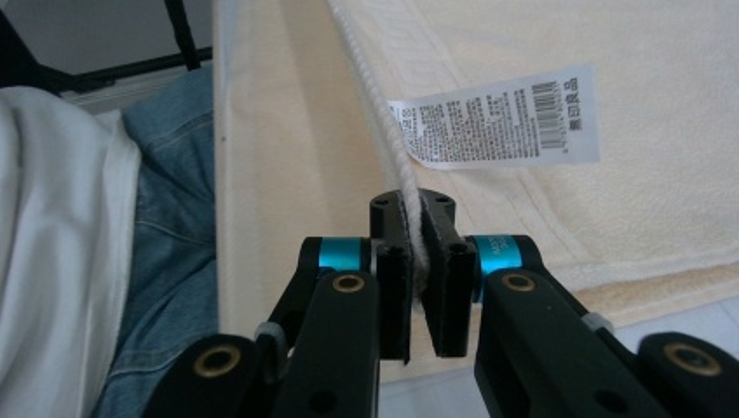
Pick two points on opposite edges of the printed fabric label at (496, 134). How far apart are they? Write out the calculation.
Physical size ≈ 3.5 cm
Edges: (488, 86), (502, 162)
Size in pixels = √((502 - 488)² + (162 - 86)²) = 77 px
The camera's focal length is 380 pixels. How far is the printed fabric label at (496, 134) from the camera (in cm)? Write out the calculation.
Depth = focal length · physical size / size in pixels = 380 · 3.5 / 77 = 17.3 cm
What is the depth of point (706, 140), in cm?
19.3
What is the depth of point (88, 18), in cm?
147.5
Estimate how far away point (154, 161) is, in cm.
33.0
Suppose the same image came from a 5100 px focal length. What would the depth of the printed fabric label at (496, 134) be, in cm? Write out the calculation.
Depth = focal length · physical size / size in pixels = 5100 · 3.5 / 77 = 231.8 cm
